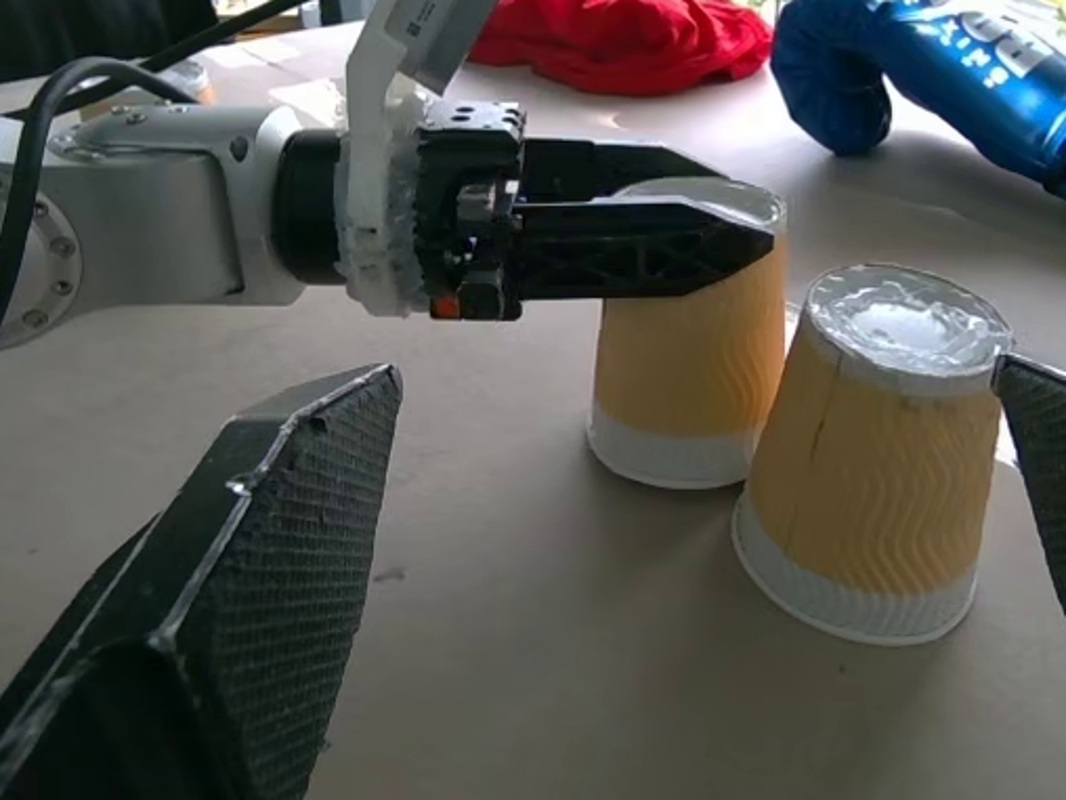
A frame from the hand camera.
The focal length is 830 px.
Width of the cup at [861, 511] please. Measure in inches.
Around 2.3 inches.
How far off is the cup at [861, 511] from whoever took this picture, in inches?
Around 8.2 inches.
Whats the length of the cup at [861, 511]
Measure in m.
Around 0.096 metres.
